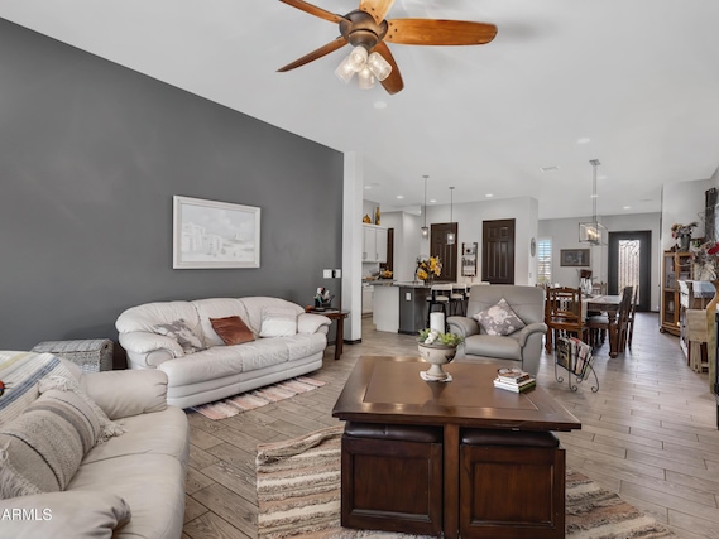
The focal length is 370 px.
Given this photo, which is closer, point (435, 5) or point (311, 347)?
point (435, 5)

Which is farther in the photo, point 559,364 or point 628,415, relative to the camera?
point 559,364

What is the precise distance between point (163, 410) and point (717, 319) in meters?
3.86

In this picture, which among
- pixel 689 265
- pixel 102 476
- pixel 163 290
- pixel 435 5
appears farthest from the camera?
pixel 689 265

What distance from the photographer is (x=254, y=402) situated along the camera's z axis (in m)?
3.41

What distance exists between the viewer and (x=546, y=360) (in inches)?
194

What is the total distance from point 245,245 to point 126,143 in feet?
5.22

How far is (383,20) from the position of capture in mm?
2304

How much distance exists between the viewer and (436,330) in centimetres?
211

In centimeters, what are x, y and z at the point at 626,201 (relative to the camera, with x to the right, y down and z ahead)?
(659, -169, 905)

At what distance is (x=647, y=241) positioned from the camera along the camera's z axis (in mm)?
10529

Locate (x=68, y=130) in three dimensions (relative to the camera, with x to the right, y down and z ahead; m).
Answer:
(-2.51, -1.20, 3.26)

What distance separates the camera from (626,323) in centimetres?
559

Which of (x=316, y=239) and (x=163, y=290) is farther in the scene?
(x=316, y=239)

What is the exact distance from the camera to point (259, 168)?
15.7 feet

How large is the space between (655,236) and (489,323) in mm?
9522

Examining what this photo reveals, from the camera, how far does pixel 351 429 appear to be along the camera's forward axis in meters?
1.72

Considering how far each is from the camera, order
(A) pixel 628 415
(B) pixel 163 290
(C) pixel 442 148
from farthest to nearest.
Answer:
(C) pixel 442 148 → (B) pixel 163 290 → (A) pixel 628 415

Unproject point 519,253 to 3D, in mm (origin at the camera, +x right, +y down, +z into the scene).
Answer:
(3737, -383, 8578)

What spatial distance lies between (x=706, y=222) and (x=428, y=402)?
300 inches

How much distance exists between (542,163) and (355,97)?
3650mm

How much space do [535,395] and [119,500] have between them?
184 cm

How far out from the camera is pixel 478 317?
423cm
